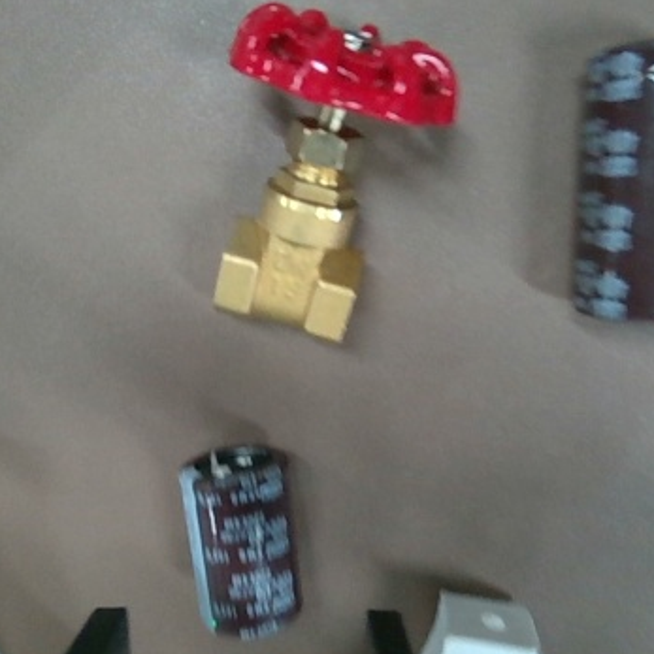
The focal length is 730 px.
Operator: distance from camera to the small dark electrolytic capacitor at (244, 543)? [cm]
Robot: 19.5cm.
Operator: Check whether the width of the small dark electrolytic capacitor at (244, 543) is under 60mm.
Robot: Yes.
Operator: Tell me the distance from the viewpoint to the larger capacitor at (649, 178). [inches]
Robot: 6.5in.
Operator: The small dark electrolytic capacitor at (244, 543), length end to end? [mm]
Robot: 53mm.
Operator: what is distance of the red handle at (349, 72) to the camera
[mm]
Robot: 147mm.
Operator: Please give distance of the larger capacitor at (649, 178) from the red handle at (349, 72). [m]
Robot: 0.074m.
